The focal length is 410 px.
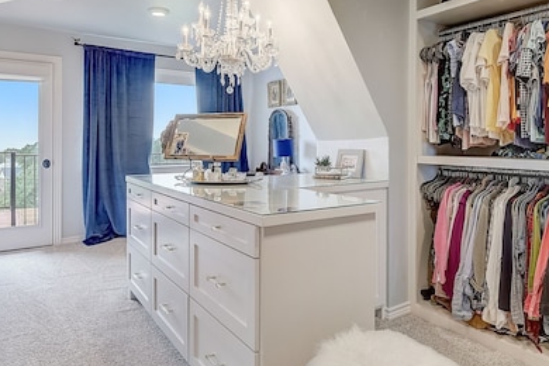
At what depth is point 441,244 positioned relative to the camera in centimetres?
253

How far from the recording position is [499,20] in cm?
226

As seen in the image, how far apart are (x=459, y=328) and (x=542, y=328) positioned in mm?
460

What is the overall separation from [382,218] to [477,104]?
0.88 m

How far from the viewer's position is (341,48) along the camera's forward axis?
2.41 meters

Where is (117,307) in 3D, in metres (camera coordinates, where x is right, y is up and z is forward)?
(-1.06, -0.83, 2.92)

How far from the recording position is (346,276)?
5.52 ft

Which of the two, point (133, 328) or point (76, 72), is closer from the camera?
point (133, 328)

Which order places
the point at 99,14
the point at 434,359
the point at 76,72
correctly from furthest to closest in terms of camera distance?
the point at 76,72 → the point at 99,14 → the point at 434,359

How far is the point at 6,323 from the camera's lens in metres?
2.71

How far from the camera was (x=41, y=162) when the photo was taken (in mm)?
4349

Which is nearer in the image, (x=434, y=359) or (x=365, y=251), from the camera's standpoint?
(x=434, y=359)

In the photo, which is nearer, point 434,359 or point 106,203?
point 434,359

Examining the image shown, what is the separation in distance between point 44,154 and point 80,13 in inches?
61.6

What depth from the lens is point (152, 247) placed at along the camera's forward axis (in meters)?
2.50

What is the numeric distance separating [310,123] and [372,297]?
1748mm

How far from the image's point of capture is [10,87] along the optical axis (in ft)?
13.6

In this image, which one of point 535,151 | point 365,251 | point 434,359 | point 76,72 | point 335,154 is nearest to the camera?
point 434,359

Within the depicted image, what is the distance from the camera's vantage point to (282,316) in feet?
5.05

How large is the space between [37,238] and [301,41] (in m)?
3.52

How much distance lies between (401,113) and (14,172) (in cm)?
385

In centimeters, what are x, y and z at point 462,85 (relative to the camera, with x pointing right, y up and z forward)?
(110, 58, 231)

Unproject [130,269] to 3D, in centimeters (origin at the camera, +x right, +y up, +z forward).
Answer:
(-102, -60, 302)
